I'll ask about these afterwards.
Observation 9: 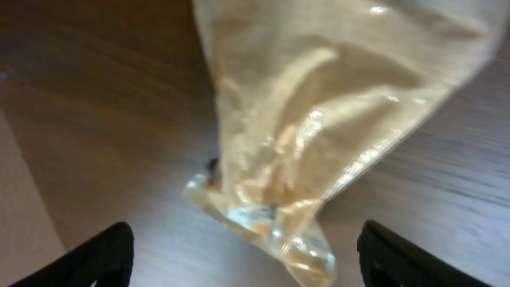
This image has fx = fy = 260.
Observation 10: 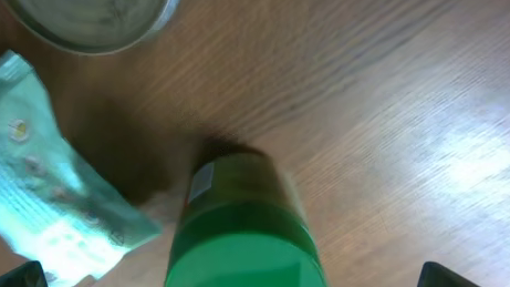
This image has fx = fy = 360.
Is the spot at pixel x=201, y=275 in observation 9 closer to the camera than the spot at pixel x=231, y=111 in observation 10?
nope
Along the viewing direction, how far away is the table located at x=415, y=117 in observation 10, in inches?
8.2 inches
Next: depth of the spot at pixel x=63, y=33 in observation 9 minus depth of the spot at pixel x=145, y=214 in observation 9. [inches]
-3.3 inches
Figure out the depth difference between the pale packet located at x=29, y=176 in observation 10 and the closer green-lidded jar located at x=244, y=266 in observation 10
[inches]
1.2 inches
